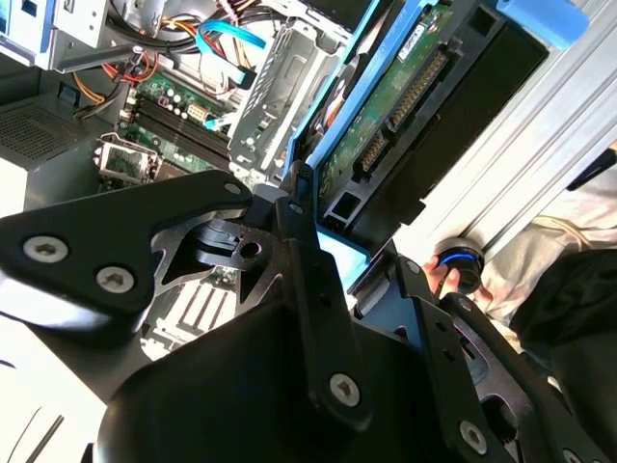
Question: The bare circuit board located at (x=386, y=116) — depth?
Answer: 0.115 m

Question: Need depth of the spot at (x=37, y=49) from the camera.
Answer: 0.286 m

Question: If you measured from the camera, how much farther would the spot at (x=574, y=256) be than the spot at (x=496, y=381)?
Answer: 0.614 m

